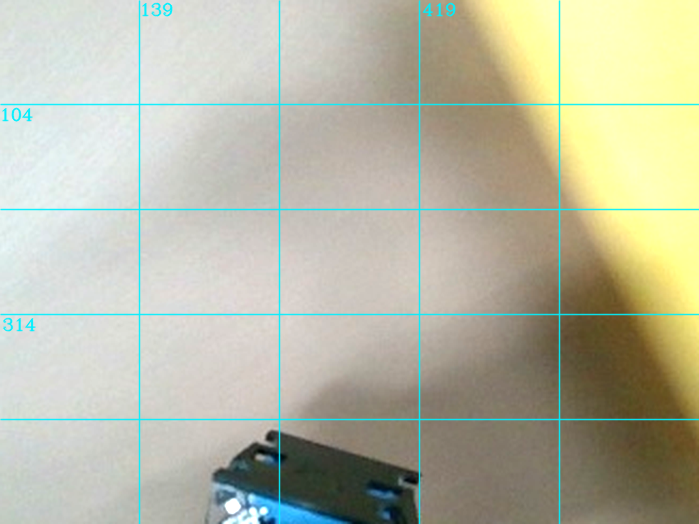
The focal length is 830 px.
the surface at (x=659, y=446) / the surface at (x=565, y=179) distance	0.068 metres.
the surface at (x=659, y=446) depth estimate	0.193 metres.
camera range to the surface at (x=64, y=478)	0.200 metres.
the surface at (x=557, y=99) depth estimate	0.167 metres.
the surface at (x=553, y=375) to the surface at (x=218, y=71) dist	0.103 metres.
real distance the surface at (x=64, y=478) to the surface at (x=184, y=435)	0.032 metres.
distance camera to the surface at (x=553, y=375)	0.191 metres.
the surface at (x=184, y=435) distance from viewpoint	0.198 metres.
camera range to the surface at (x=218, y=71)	0.183 metres.
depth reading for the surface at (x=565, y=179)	0.184 metres.
